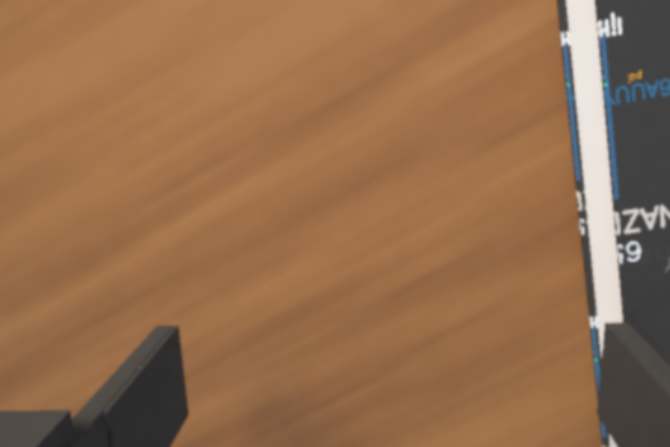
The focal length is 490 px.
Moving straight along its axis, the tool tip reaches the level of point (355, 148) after 1.9 centimetres.
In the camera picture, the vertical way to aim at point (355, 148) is up.
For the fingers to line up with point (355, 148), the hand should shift 0.7 centimetres left.
